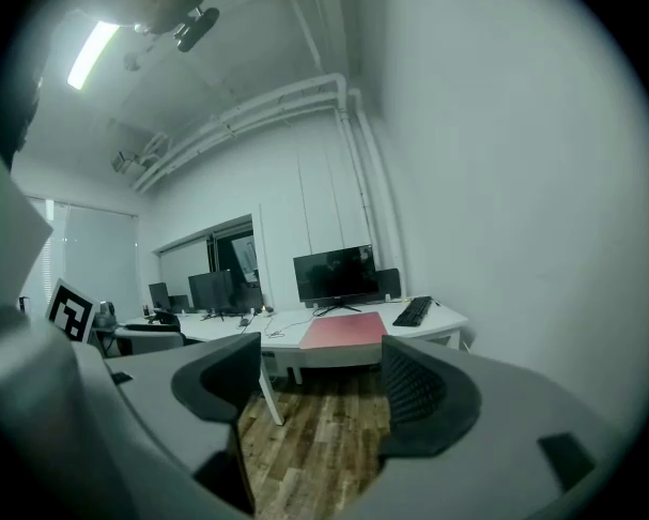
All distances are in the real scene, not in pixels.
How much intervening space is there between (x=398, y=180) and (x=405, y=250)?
2.160 feet

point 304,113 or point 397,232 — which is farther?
point 304,113

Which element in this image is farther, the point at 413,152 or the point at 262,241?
the point at 262,241

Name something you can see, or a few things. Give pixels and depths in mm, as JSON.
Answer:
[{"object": "monitor", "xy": [335, 275], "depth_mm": 1233}]

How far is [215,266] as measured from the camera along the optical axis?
1.92 meters

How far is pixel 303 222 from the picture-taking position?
152.4 centimetres

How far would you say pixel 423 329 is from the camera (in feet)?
2.29

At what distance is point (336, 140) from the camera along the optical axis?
147.8cm

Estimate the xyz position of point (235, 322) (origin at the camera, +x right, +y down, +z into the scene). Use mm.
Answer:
(-766, 545, 1244)

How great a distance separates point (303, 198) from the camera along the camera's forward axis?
1526 millimetres

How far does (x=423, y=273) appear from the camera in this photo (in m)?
1.29

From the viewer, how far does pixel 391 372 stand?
71 mm

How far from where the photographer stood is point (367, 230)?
134.0cm

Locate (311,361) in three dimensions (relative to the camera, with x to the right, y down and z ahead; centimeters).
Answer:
(-13.0, 106.1, 153.5)

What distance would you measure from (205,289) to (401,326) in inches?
68.39

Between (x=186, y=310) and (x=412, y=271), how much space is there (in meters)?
2.68

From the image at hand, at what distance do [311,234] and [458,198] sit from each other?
1.17 m

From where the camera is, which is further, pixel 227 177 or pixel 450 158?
pixel 227 177
